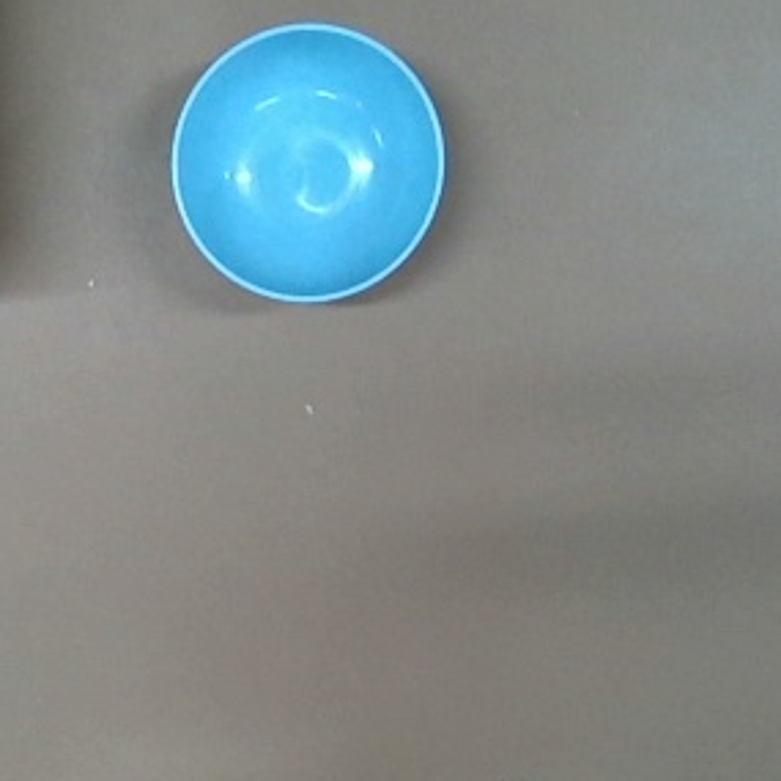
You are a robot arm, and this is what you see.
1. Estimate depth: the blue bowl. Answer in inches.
about 21.8 in
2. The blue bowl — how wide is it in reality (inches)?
about 5.3 in
